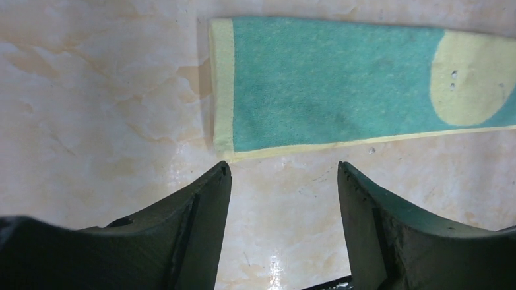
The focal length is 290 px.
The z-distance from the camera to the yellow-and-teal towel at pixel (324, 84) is 278 mm.
